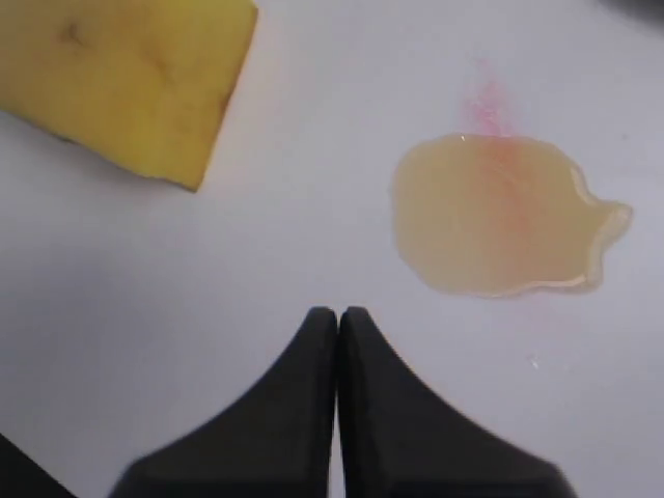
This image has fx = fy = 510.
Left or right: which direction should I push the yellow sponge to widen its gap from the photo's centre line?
left
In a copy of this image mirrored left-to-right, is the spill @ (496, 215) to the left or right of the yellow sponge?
left
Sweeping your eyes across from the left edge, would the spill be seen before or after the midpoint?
after
